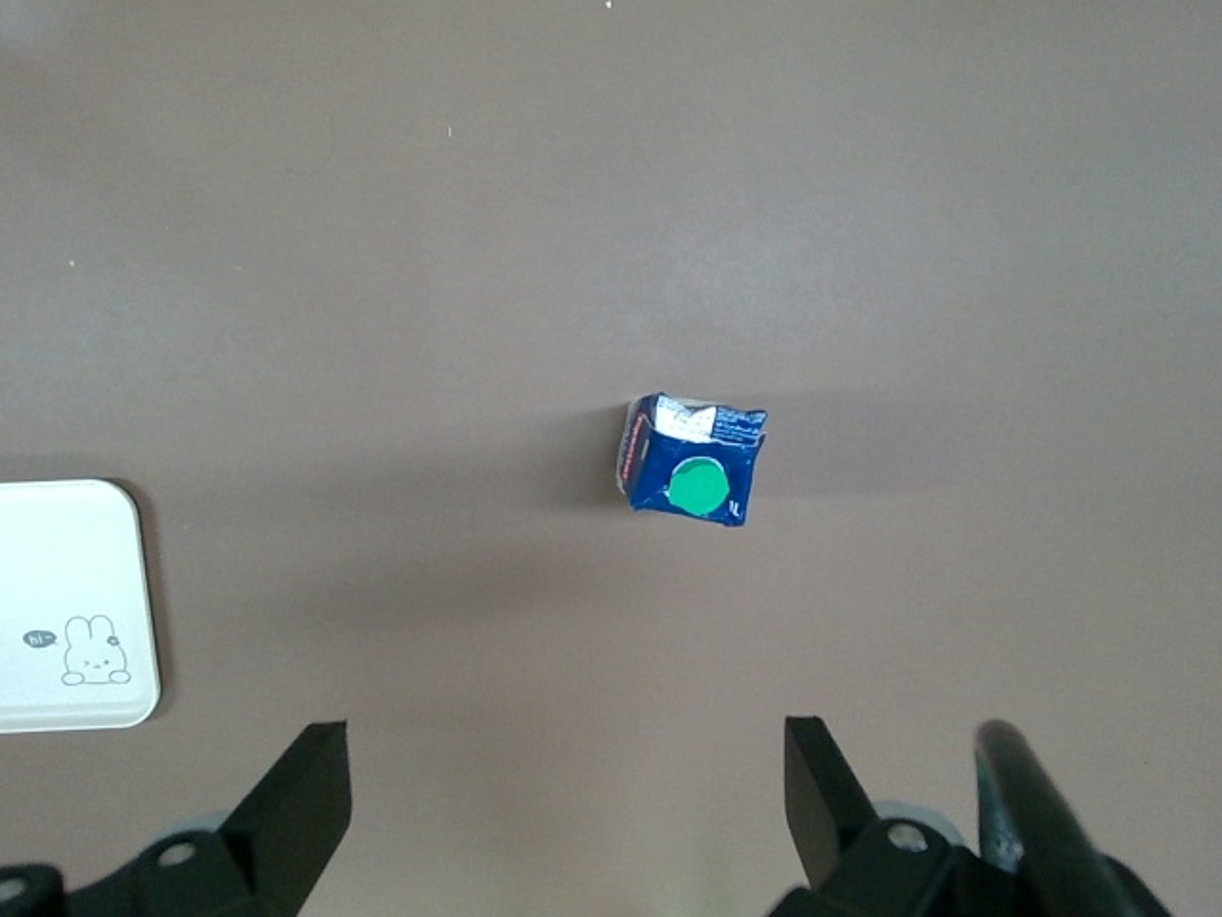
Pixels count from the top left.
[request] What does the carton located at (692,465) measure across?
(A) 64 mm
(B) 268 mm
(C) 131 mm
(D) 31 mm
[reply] A
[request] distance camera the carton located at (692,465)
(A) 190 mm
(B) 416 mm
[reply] B
